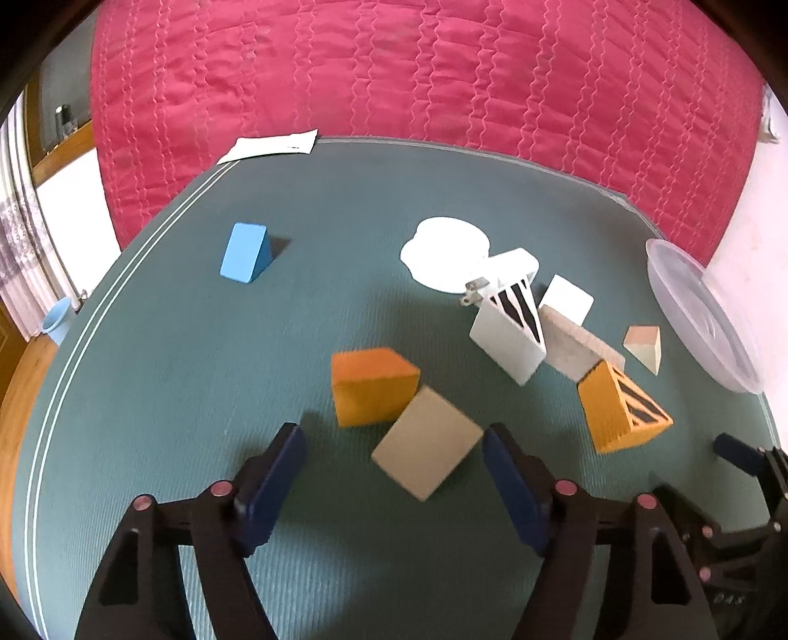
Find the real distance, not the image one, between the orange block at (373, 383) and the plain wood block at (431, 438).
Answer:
Looks like 1.2 in.
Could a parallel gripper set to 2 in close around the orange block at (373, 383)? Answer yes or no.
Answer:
Yes
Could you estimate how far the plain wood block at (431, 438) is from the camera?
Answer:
I'd say 4.2 in.
